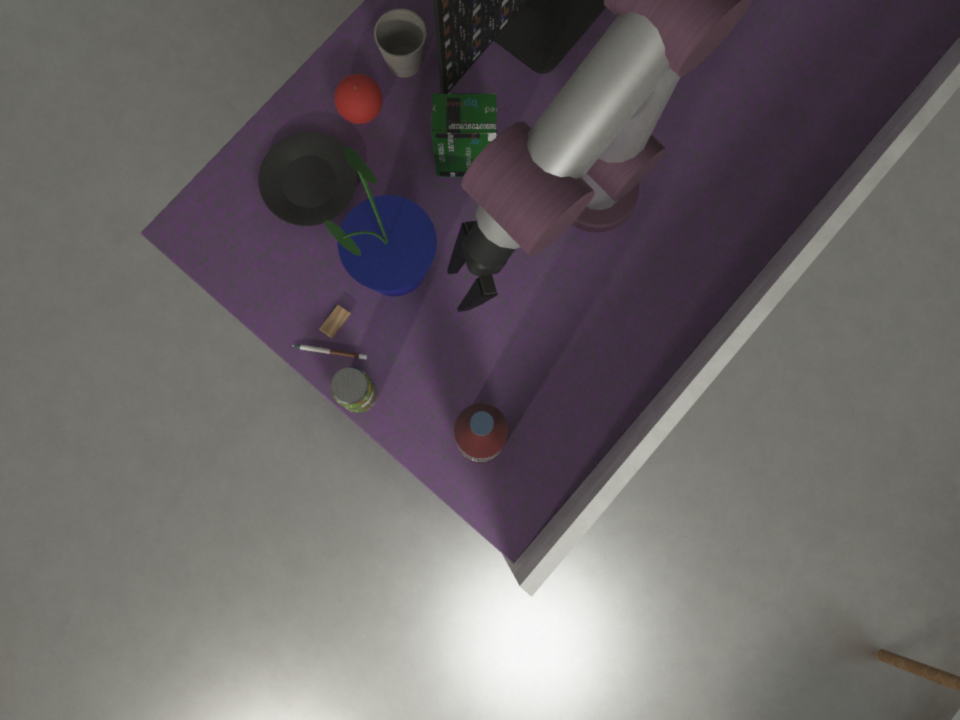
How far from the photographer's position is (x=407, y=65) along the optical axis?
4.930ft

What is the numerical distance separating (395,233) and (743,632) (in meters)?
1.37

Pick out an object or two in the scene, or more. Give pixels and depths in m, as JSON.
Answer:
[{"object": "bottle", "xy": [480, 432], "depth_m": 1.165}, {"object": "box", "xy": [461, 130], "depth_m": 1.353}]

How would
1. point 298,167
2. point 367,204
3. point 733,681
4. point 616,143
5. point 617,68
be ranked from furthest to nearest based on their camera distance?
1. point 733,681
2. point 298,167
3. point 367,204
4. point 616,143
5. point 617,68

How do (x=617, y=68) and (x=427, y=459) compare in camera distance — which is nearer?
(x=617, y=68)

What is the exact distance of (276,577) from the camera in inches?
85.61

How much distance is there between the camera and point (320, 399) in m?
2.24

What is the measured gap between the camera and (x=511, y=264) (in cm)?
150.9

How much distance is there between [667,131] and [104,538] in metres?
1.59

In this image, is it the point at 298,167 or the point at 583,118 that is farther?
the point at 298,167

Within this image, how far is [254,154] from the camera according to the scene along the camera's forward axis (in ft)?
5.04

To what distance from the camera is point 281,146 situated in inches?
59.92

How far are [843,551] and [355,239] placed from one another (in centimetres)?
148.0

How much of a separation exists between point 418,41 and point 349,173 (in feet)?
0.82

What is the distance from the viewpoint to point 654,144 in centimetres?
129.1

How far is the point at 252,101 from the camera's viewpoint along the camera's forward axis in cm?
235.8

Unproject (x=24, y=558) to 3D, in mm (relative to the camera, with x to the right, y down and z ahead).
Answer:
(-1083, 472, 2178)

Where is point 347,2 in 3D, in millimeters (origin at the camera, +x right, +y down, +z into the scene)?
(-347, -937, 2402)
